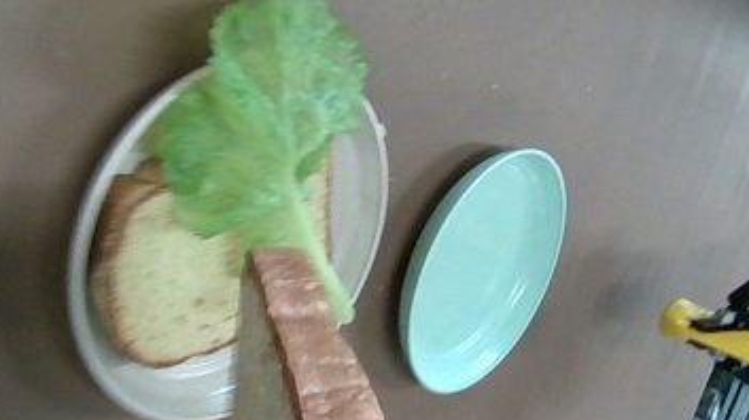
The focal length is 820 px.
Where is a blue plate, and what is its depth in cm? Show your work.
Position in the image: (484, 259)
Edges: (422, 383), (538, 152)
Apparent span = √((538 - 422)² + (383 - 152)²) = 258 px
True span ≈ 19.4 cm
Distance from the camera = focal length × true span / apparent span = 820 × 19.4 / 258 = 61.7 cm
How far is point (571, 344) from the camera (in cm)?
88.5
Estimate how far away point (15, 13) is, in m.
0.307
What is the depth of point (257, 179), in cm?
37.3
